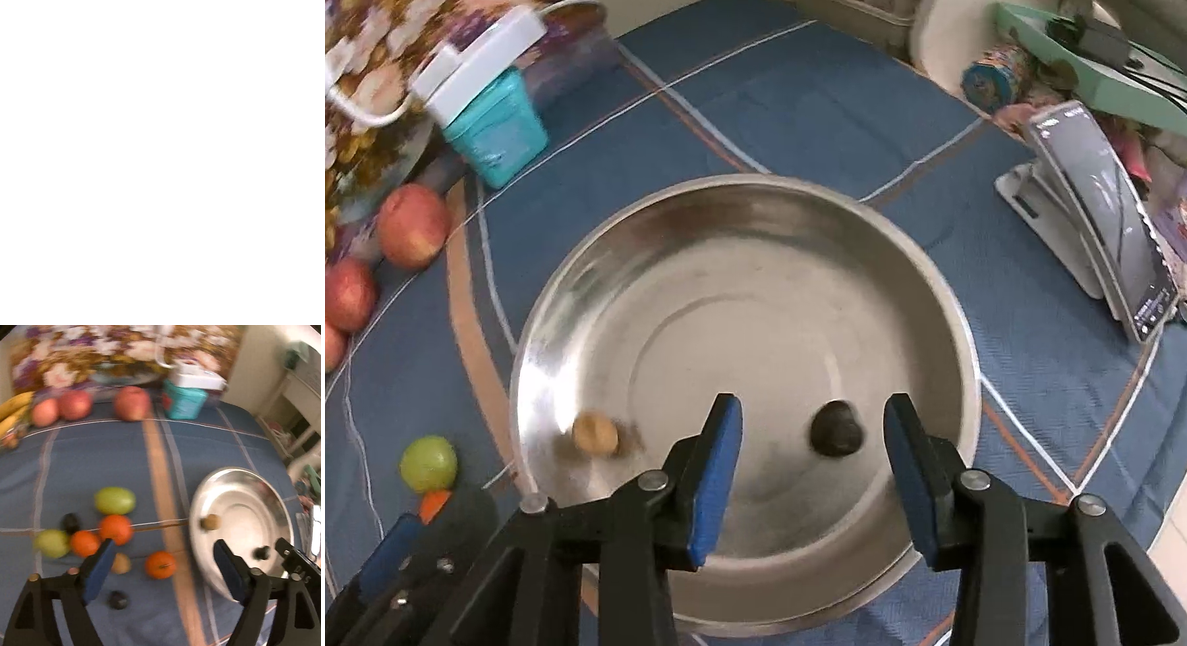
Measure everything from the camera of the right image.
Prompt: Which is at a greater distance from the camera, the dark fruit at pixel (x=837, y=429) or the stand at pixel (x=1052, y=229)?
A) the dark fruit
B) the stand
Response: B

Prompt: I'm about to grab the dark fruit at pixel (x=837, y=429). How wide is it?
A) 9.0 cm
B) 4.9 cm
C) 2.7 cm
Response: C

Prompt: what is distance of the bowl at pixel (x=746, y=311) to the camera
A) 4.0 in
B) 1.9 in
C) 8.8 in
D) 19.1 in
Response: C

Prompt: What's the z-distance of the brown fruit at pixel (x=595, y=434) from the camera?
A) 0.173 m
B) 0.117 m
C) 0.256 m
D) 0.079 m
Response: A

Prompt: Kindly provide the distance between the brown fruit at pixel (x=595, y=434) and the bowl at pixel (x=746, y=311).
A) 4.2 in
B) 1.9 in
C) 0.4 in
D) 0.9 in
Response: A

